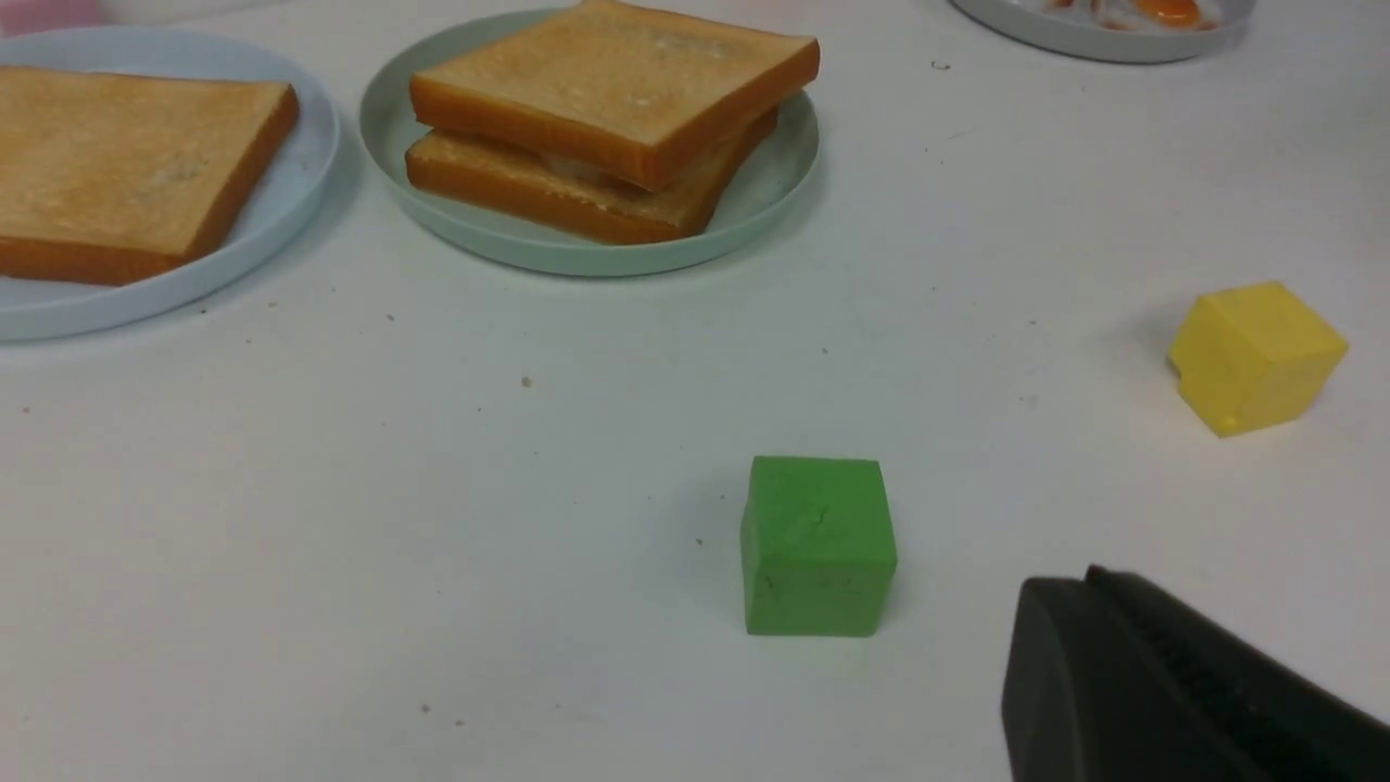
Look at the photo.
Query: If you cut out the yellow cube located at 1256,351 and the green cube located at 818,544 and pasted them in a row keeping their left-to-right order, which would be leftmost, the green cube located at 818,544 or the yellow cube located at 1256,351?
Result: the green cube
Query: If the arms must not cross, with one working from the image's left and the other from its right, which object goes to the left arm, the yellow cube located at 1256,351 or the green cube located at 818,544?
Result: the green cube
